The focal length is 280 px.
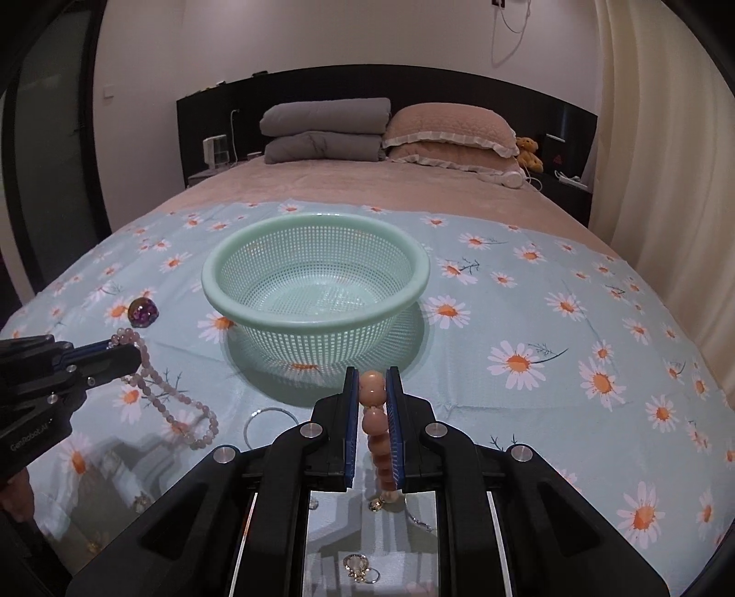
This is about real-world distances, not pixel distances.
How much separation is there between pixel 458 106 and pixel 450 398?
4.761 feet

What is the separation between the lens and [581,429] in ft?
0.58

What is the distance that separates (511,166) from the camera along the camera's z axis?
1.09m

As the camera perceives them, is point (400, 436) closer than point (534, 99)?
Yes

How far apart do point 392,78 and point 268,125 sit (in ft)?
2.52

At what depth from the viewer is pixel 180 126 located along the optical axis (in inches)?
59.65

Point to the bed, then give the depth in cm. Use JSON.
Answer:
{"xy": [349, 188], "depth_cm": 73.2}

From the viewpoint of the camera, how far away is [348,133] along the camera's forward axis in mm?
1167

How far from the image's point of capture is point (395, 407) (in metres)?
0.09

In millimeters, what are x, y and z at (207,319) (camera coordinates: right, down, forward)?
(-178, 15, 281)

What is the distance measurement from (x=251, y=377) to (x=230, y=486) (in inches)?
7.37

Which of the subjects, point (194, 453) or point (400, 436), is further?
point (194, 453)

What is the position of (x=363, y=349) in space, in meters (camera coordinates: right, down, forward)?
(-0.003, 0.037, 0.235)

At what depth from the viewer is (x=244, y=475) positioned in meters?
0.06

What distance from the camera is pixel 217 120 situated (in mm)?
1480

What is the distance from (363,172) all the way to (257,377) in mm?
904

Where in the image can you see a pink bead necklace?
[170,395]

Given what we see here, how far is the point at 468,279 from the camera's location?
36.0 centimetres
